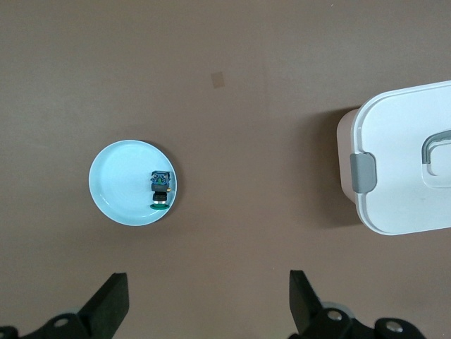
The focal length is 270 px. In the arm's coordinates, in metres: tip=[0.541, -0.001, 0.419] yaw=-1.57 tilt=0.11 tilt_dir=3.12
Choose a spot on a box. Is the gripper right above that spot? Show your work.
Box: pixel (402, 212)
Going straight down, the gripper lands at: (223, 163)
Offset right in the picture ≈ 0.296 m
Offset up in the picture ≈ -0.064 m
Picture right, in the arm's axes = (cos(yaw), sin(yaw)) = (cos(-1.57), sin(-1.57)) = (0.001, -1.000)
Picture up, in the arm's axes = (-sin(yaw), cos(yaw)) = (1.000, 0.001)
Move = offset right * picture right + offset up * picture up = 0.296 * (0.001, -1.000) + (-0.064) * (1.000, 0.001) = (-0.064, -0.296) m
Goal = tip + move = (0.541, -0.001) + (-0.064, -0.296) = (0.477, -0.297) m
Distance to move = sqrt((-0.064)^2 + (-0.296)^2) = 0.303 m
Lined up (within 0.02 m)? 0.303 >= 0.02, so no
